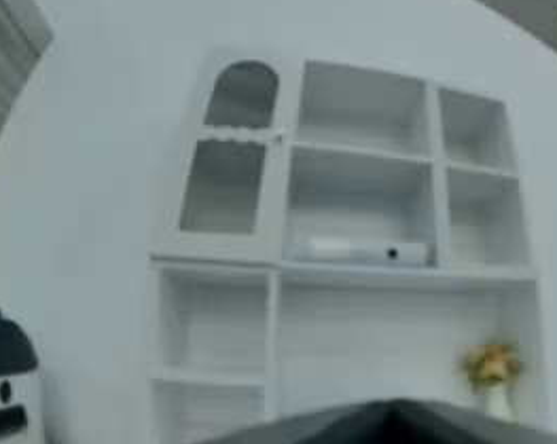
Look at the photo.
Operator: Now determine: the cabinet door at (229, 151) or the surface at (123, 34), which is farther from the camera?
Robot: surface at (123, 34)
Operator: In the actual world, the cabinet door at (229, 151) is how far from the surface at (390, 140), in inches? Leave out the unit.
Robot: 23.1
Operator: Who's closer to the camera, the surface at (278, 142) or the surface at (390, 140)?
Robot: surface at (278, 142)
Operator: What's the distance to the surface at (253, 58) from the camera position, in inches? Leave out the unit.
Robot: 35.6
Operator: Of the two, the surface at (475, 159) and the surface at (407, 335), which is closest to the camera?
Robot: surface at (407, 335)
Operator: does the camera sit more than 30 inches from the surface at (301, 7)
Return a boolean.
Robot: True
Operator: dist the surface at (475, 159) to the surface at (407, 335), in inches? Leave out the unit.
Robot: 27.6
